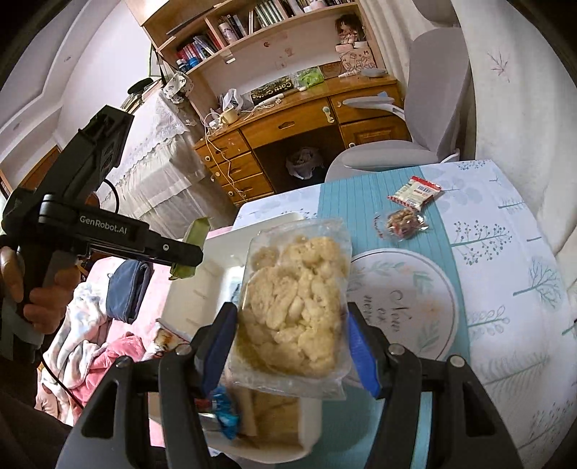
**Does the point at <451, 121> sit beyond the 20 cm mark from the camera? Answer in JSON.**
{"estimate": true}

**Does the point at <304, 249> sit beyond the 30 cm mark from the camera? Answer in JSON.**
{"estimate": false}

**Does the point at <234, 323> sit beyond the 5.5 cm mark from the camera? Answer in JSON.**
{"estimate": true}

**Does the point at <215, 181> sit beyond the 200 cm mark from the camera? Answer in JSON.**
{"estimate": false}

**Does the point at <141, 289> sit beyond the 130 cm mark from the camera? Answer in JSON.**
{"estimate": false}

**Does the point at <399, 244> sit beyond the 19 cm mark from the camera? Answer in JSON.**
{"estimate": true}

